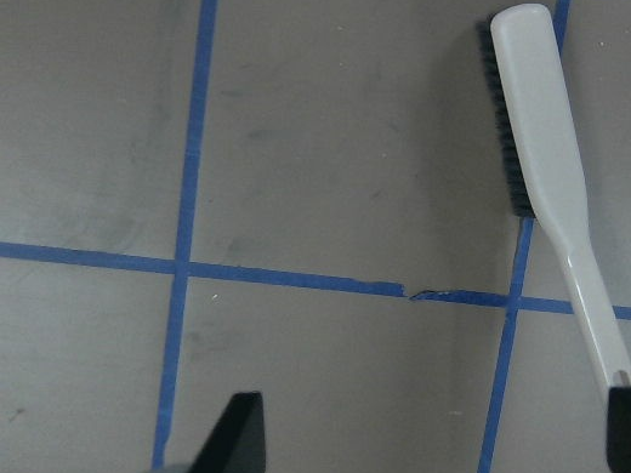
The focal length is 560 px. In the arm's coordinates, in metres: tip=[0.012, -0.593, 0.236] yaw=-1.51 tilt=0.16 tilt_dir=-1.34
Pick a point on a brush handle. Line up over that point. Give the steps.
Brush handle: at (522, 30)
Spot straight below the gripper: (355, 259)
Offset right in the image ≈ 0.099 m
Offset up in the image ≈ 0.147 m
Image right, in the arm's axes = (cos(yaw), sin(yaw)) = (cos(-1.51), sin(-1.51)) = (0.061, -0.998)
Image up, in the arm's axes = (-sin(yaw), cos(yaw)) = (0.998, 0.061)
Move = offset right × image right + offset up × image up = 0.099 × (0.061, -0.998) + 0.147 × (0.998, 0.061) = (0.153, -0.090) m
Goal = tip + move = (0.012, -0.593) + (0.153, -0.090) = (0.165, -0.683) m
Length of the move = √(0.153² + (-0.090)²) = 0.178 m
Already lined up (within 0.02 m)? 0.178 ≥ 0.02, so no
